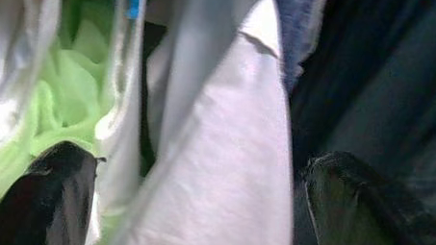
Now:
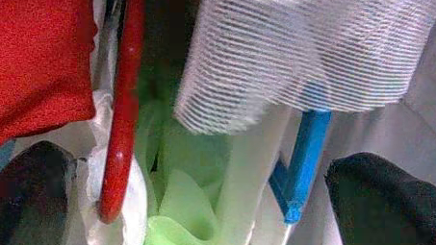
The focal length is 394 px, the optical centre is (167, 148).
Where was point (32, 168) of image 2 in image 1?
on the gripper
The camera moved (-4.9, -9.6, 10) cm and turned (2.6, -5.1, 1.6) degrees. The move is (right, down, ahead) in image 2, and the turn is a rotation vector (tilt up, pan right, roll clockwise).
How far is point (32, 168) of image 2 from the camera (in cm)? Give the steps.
Same point in image 1: it moves with the camera, so can't triangulate
Estimated depth ≈ 8.7 cm
